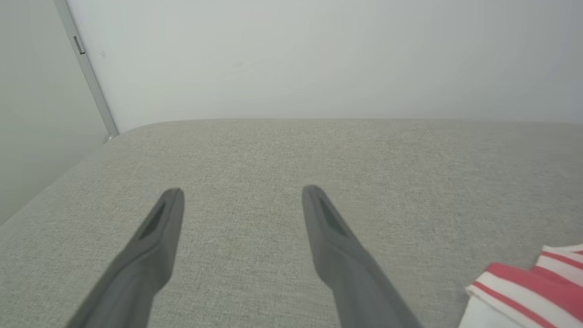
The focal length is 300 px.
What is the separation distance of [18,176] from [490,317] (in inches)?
26.45

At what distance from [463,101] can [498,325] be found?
489 millimetres

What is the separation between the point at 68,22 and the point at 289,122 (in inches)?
20.43

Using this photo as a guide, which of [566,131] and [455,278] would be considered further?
[566,131]

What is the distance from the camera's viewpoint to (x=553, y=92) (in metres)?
0.550

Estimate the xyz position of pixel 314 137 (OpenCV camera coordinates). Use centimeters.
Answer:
(2.9, -3.4, 39.0)

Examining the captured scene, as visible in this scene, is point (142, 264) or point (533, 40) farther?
point (533, 40)

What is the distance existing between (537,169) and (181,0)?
0.587 metres

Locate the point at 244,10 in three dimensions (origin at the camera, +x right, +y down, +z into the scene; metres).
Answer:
(-0.086, -0.278, 0.542)

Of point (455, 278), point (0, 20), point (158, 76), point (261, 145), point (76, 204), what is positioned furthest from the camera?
point (158, 76)

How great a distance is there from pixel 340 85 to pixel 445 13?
196mm

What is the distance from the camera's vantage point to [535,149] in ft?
1.111

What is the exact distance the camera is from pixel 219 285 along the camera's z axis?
203 millimetres

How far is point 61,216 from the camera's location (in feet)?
0.921

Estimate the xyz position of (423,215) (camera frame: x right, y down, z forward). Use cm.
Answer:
(10.6, 4.1, 25.2)

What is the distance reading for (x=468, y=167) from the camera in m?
0.309

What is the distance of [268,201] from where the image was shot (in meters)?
0.274

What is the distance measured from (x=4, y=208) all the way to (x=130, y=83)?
0.351m

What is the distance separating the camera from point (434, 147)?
349 mm

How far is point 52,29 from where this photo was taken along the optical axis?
530mm

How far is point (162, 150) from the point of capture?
1.258 ft

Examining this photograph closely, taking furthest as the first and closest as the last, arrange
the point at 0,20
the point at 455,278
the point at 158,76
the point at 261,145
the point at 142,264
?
1. the point at 158,76
2. the point at 0,20
3. the point at 261,145
4. the point at 455,278
5. the point at 142,264

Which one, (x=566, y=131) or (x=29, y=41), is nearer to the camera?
(x=566, y=131)
